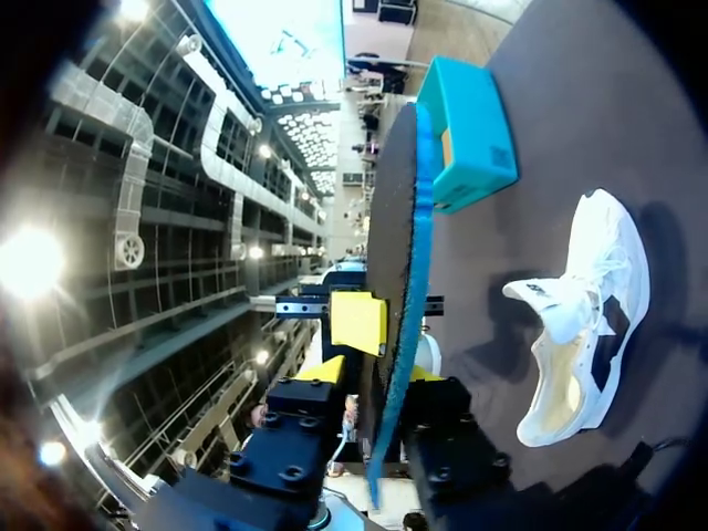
Is pixel (x=334, y=165) or pixel (x=252, y=137) the nearer one?
pixel (x=252, y=137)

From this vantage point, how far off is pixel (x=514, y=125)?
~318 millimeters

depth from camera for pixel (x=273, y=395)
~65 millimeters

From the camera, how far is pixel (x=253, y=188)?
~5686 millimeters

How much distance separates the camera from pixel (x=534, y=431)?
~157 millimeters

Along the viewing direction, how far away is pixel (x=301, y=429)?
~58 millimeters

How distant is pixel (x=253, y=188) from pixel (x=301, y=429)?
~6917 millimeters

